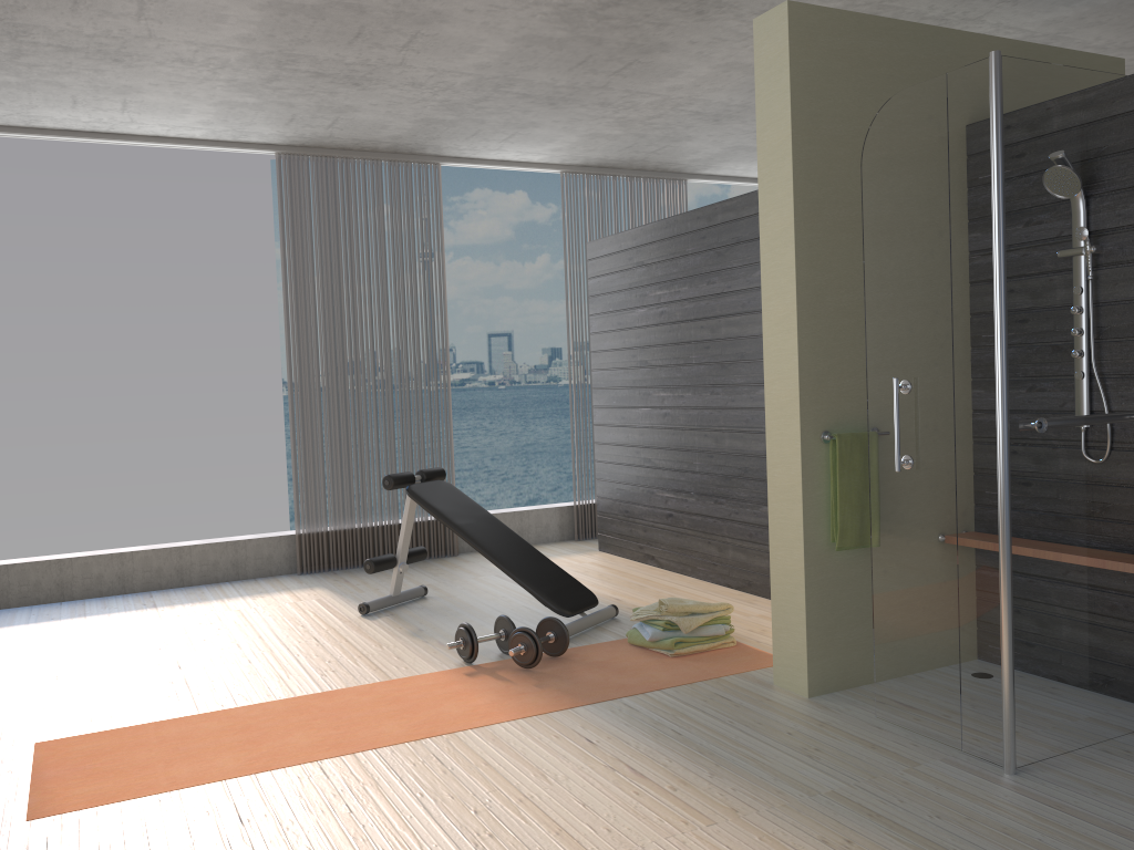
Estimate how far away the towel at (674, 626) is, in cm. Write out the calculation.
Opposite edges: (640, 622), (731, 618)
Actual size ≈ 40.6 cm
Size in pixels = √((731 - 640)² + (622 - 618)²) = 91 px
Focal length ≈ 980 px
Depth = focal length · actual size / size in pixels = 980 · 40.6 / 91 = 437.2 cm
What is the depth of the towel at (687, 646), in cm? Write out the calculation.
Opposite edges: (648, 649), (736, 642)
Actual size ≈ 39.4 cm
Size in pixels = √((736 - 648)² + (649 - 642)²) = 88 px
Depth = focal length · actual size / size in pixels = 980 · 39.4 / 88 = 438.8 cm
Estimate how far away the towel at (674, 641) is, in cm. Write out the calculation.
Opposite edges: (626, 637), (736, 642)
Actual size ≈ 48.8 cm
Size in pixels = √((736 - 626)² + (642 - 637)²) = 110 px
Depth = focal length · actual size / size in pixels = 980 · 48.8 / 110 = 434.8 cm
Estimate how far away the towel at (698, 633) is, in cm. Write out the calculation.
Opposite edges: (633, 626), (730, 628)
Actual size ≈ 43.7 cm
Size in pixels = √((730 - 633)² + (628 - 626)²) = 97 px
Depth = focal length · actual size / size in pixels = 980 · 43.7 / 97 = 441.5 cm
